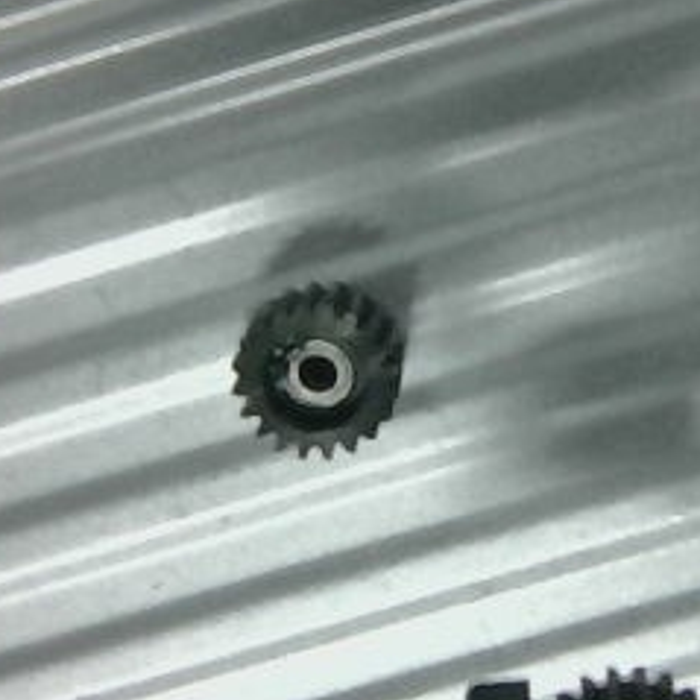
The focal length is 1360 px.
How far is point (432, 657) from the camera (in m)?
0.191
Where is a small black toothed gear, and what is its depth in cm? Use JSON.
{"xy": [323, 352], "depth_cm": 17.3}
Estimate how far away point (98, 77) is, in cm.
17.3
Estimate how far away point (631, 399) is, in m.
0.184
